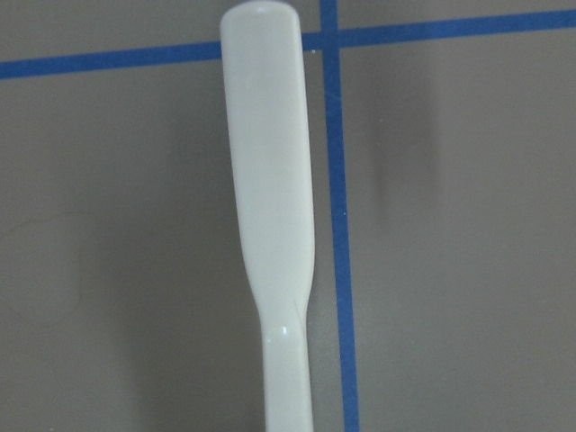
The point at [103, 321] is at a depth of 287 mm.
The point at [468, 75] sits 263 mm from the camera.
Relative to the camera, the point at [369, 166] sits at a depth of 271 mm.
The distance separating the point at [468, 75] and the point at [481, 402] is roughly 221 mm.
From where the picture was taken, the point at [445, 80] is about 264 mm away.
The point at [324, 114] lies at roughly 268 mm from the camera.
